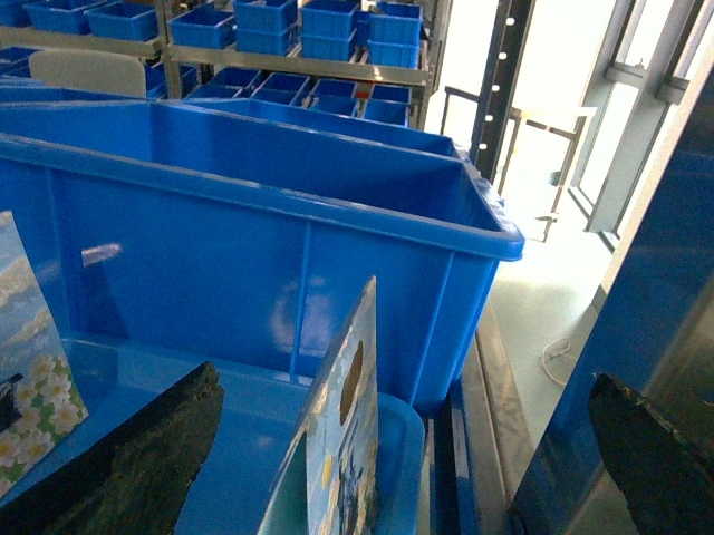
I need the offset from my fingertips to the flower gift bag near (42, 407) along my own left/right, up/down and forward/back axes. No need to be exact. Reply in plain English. Move 0.22 metres left, 0.15 metres down and 0.13 metres forward.
